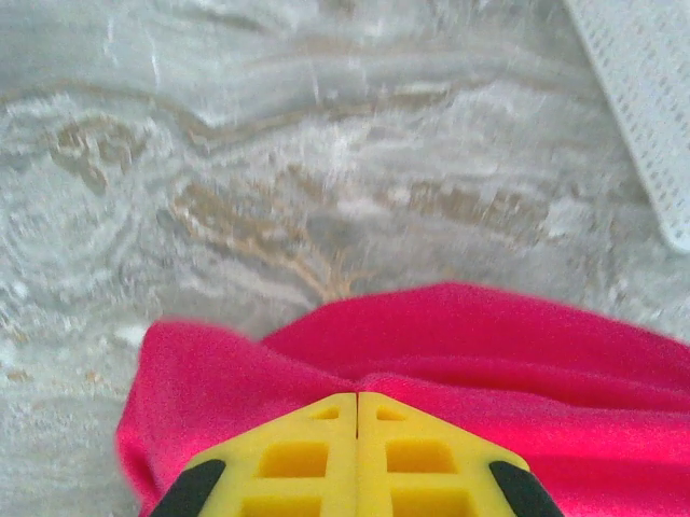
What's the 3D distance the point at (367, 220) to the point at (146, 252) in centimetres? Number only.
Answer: 14.1
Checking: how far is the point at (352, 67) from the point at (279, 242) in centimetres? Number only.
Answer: 14.8
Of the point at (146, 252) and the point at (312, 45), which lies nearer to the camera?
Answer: point at (146, 252)
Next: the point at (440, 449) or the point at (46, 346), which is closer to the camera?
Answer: point at (440, 449)
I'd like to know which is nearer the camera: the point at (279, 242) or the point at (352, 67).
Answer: point at (279, 242)
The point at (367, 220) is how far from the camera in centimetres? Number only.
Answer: 29.2
